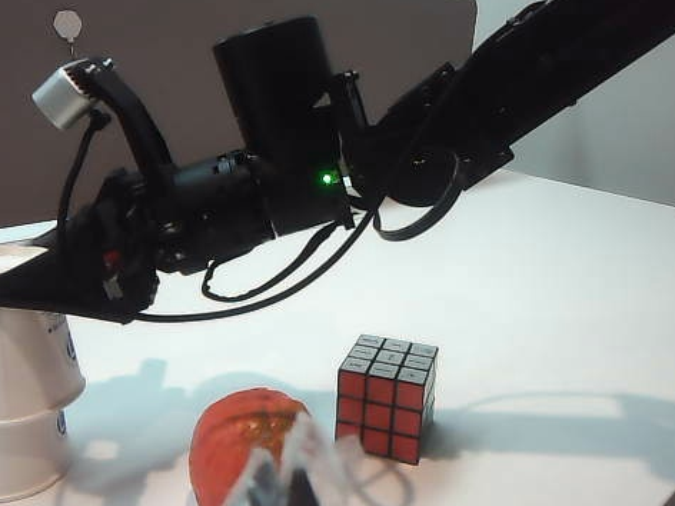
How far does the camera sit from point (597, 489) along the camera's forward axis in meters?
0.422

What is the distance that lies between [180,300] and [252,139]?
333 millimetres

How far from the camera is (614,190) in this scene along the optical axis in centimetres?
132.4

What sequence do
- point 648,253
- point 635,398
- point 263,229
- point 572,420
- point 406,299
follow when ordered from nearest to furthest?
point 263,229 → point 572,420 → point 635,398 → point 406,299 → point 648,253

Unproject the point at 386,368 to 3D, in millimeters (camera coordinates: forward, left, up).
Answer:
(430, -32, -76)

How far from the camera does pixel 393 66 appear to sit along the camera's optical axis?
110.5 cm

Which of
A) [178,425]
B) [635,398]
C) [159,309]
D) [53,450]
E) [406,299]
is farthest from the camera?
[406,299]

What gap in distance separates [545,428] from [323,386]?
0.552 ft

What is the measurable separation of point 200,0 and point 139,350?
493 mm

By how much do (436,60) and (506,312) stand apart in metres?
0.657

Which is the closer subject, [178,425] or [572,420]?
[178,425]

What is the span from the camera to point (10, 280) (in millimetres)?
343

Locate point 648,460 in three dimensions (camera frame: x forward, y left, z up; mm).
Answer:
(453, -213, -142)

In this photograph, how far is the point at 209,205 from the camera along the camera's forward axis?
1.155ft

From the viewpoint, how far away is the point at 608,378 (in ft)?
1.825

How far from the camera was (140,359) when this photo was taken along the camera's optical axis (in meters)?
0.540

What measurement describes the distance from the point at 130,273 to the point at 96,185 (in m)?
0.531

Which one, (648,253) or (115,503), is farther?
(648,253)

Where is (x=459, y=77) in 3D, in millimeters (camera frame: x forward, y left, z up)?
(324, -62, 89)

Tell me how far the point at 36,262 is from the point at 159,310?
288 mm

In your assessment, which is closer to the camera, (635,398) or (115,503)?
(115,503)

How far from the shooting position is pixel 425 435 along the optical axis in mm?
454

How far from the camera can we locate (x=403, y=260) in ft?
2.607
